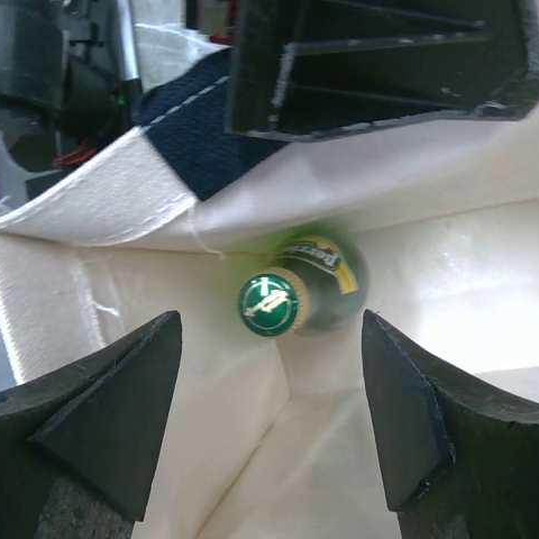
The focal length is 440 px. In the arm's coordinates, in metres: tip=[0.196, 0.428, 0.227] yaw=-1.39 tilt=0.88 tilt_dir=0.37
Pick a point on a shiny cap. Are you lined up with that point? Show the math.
Shiny cap: pixel (274, 298)
Where the gripper would land, going straight down: (286, 312)
Error right in the picture ~ -0.004 m
Error up in the picture ~ 0.005 m
Picture right, in the arm's axes = (cos(yaw), sin(yaw)) = (cos(-1.39), sin(-1.39)) = (0.180, -0.984)
Picture up, in the arm's axes = (-sin(yaw), cos(yaw)) = (0.984, 0.180)
Move = error right * picture right + error up * picture up = -0.004 * (0.180, -0.984) + 0.005 * (0.984, 0.180) = (0.004, 0.005) m
Goal = tip + move = (0.196, 0.428) + (0.004, 0.005) = (0.200, 0.433) m
Length of the move = sqrt(0.004**2 + 0.005**2) = 0.006 m
Lined up (within 0.02 m)? 0.006 < 0.02, so yes
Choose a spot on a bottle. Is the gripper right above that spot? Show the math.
Bottle: pixel (300, 302)
Where the gripper would land, going straight down: (286, 312)
Error right in the picture ~ 0.005 m
Error up in the picture ~ 0.003 m
Picture right, in the arm's axes = (cos(yaw), sin(yaw)) = (cos(-1.39), sin(-1.39)) = (0.180, -0.984)
Picture up, in the arm's axes = (-sin(yaw), cos(yaw)) = (0.984, 0.180)
Move = error right * picture right + error up * picture up = 0.005 * (0.180, -0.984) + 0.003 * (0.984, 0.180) = (0.004, -0.004) m
Goal = tip + move = (0.196, 0.428) + (0.004, -0.004) = (0.200, 0.424) m
Length of the move = sqrt(0.004**2 + (-0.004)**2) = 0.006 m
Lined up (within 0.02 m)? 0.006 < 0.02, so yes
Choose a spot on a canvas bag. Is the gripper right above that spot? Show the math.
Canvas bag: pixel (492, 229)
Where the gripper would land, going straight down: (286, 312)
Error right in the picture ~ 0.113 m
Error up in the picture ~ 0.042 m
Picture right, in the arm's axes = (cos(yaw), sin(yaw)) = (cos(-1.39), sin(-1.39)) = (0.180, -0.984)
Picture up, in the arm's axes = (-sin(yaw), cos(yaw)) = (0.984, 0.180)
Move = error right * picture right + error up * picture up = 0.113 * (0.180, -0.984) + 0.042 * (0.984, 0.180) = (0.062, -0.104) m
Goal = tip + move = (0.196, 0.428) + (0.062, -0.104) = (0.258, 0.324) m
Length of the move = sqrt(0.062**2 + (-0.104)**2) = 0.121 m
Lined up (within 0.02 m)? 0.121 >= 0.02, so no
